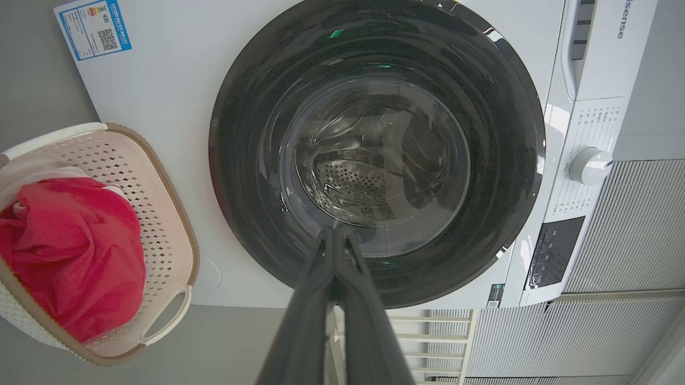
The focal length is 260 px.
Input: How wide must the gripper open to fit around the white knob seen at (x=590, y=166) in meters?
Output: 0.052
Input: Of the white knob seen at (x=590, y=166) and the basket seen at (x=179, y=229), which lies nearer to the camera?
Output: white knob
